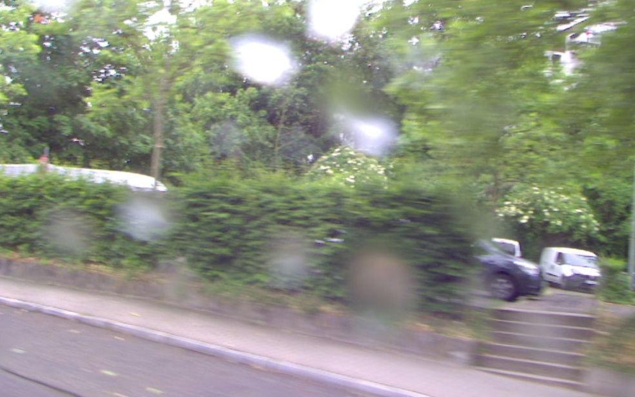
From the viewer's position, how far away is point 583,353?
8.66 metres

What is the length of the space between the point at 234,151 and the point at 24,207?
17.3 metres

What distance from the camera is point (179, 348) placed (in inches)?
336

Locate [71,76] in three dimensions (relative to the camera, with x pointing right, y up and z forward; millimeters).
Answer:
(-7871, 3727, 20742)

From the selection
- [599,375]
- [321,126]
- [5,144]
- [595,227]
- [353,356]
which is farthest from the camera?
[321,126]

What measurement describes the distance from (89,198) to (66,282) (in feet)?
5.70

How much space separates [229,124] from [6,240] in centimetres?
1881

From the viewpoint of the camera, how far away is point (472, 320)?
972cm

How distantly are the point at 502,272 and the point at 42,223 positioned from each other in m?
10.3

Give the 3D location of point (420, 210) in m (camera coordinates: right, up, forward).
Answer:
(1.60, -0.19, 9.88)

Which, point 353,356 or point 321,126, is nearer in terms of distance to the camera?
point 353,356

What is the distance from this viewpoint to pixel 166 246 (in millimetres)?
12313

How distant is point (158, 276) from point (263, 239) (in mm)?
2504

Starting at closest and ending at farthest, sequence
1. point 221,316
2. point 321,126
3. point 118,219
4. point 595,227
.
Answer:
point 221,316, point 118,219, point 595,227, point 321,126

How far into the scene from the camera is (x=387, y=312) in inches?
396

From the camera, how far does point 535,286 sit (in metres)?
14.5

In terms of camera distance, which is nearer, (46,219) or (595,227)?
(46,219)

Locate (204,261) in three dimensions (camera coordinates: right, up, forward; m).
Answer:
(-2.09, -1.12, 11.76)

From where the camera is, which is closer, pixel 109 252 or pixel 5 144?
pixel 109 252

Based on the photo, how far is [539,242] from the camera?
31.0 m

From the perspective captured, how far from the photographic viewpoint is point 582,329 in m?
9.24

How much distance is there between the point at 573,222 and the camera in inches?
1174

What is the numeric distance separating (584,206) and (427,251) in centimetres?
2376
